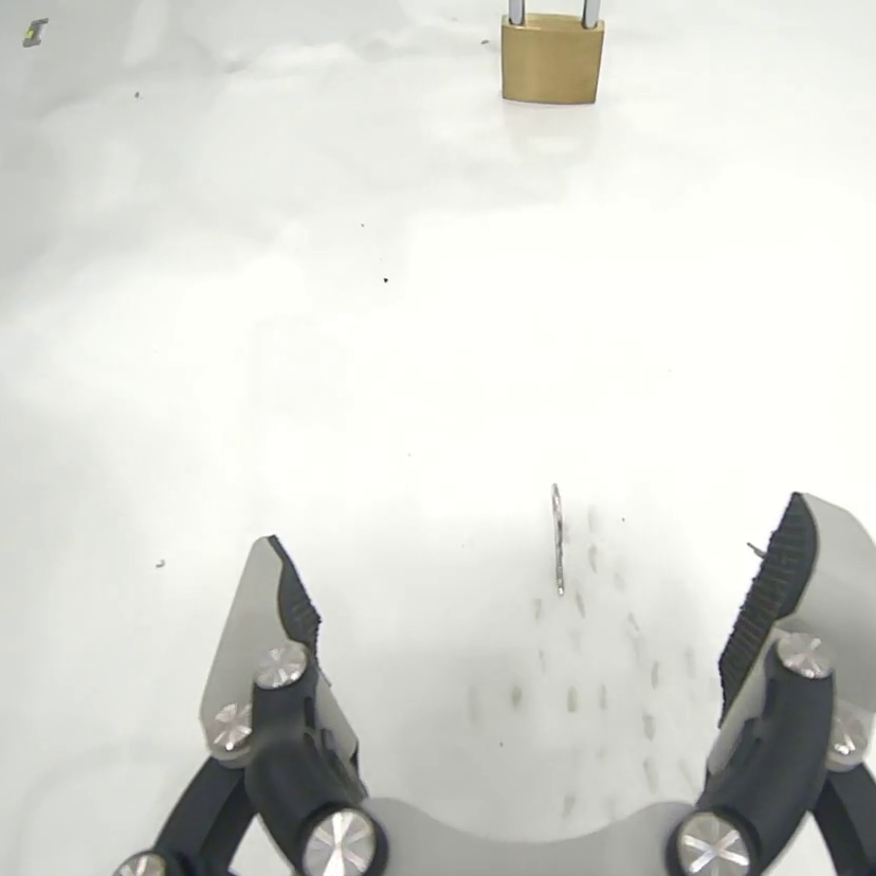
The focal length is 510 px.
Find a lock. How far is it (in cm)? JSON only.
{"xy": [553, 56], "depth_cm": 22.0}
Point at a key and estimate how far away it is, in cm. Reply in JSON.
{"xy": [559, 541], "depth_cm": 17.0}
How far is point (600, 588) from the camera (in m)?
0.17
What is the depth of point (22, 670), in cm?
16.1
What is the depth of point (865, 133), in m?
0.24
